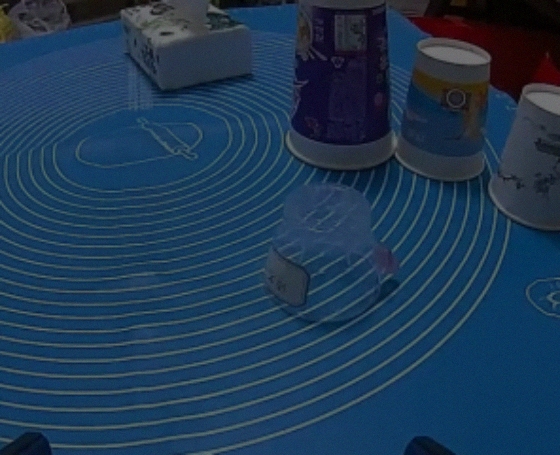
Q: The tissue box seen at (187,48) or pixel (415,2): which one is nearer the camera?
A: The tissue box seen at (187,48).
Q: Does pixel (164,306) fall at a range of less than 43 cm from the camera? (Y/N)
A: Y.
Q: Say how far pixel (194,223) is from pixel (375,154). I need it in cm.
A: 13.6 cm.
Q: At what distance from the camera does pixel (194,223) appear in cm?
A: 35.1 cm.
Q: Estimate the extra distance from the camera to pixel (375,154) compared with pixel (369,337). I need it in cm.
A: 11.7 cm.
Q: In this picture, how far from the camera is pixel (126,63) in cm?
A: 56.4 cm.
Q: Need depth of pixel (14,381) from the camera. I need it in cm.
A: 25.1 cm.
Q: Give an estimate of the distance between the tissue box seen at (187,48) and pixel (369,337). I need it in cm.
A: 32.1 cm.
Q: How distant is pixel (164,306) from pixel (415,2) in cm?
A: 143.1 cm.
